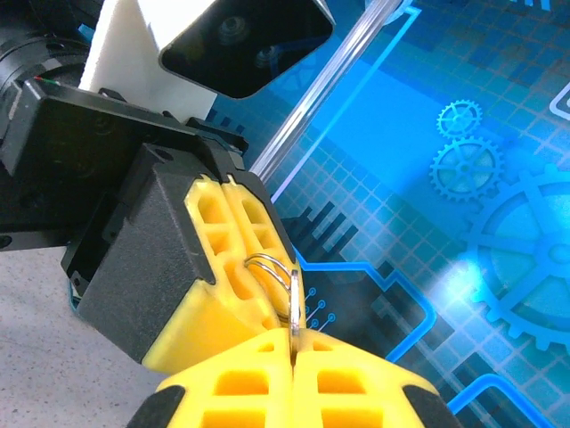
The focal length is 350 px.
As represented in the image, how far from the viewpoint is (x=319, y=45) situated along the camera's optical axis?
0.110 meters

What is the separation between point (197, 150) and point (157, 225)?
3.9cm

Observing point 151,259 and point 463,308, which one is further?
point 463,308

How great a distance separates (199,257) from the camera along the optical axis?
0.295 ft

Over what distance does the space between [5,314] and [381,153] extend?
697 mm

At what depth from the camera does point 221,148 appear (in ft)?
0.419

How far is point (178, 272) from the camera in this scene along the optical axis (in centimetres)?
9.0

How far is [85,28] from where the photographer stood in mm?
159

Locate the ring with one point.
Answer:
(272,269)

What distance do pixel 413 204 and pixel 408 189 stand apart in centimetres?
3.5

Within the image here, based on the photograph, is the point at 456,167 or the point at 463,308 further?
the point at 456,167

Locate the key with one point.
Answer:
(293, 305)

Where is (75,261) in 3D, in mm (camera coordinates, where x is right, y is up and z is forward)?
(-74, -15, 121)

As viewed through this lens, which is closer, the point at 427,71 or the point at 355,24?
the point at 427,71

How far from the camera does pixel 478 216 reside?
2.001ft

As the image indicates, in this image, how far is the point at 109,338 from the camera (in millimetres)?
106

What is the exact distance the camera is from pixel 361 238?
0.739 meters

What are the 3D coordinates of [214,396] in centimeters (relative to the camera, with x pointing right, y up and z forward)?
(-1.3, -3.2, 6.1)

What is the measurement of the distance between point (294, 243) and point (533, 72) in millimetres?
576
